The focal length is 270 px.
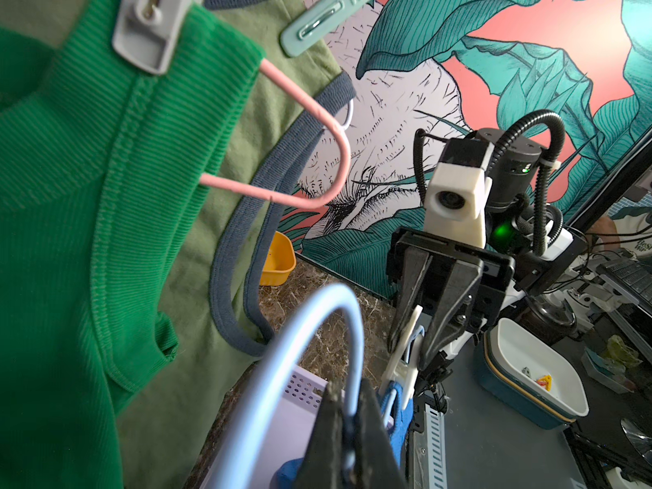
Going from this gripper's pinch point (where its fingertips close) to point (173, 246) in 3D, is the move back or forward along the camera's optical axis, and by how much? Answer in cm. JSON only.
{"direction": "forward", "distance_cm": 3.4}

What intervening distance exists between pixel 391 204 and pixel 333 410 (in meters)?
0.76

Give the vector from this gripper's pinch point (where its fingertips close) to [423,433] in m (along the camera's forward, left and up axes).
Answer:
(0.489, -0.204, -0.330)

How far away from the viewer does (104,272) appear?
0.12 m

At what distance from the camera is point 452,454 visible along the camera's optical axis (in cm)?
57.2

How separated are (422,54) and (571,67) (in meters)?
0.31

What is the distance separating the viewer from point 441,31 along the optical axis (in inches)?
22.79

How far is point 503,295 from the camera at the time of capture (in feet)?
0.68

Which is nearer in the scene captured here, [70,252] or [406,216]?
[70,252]

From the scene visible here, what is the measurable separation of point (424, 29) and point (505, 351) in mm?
830

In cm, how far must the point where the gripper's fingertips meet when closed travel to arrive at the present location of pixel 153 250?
9.1

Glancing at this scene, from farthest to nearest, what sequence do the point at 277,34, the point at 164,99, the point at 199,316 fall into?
the point at 199,316, the point at 277,34, the point at 164,99

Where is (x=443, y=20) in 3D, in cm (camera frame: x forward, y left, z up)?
(57.0, -25.7, 45.6)

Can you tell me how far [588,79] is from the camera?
546 millimetres

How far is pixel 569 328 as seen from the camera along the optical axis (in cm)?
80.8

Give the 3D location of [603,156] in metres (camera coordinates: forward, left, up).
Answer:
(0.603, -0.656, 0.194)

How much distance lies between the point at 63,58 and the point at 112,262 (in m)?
0.07

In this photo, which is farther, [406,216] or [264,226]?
[406,216]

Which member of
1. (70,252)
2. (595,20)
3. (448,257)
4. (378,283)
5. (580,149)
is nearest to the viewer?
(70,252)

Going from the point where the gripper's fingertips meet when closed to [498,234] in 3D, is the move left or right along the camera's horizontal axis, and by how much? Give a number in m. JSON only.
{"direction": "right", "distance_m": 0.172}

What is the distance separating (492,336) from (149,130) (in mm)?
875

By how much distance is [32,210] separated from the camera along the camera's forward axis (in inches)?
3.64

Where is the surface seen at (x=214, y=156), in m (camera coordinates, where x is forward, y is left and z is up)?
(0.102, 0.040, 0.030)

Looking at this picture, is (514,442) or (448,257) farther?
(514,442)

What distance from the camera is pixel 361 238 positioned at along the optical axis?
882 mm

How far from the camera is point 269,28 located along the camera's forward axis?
151 millimetres

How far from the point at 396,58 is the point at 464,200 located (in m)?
0.60
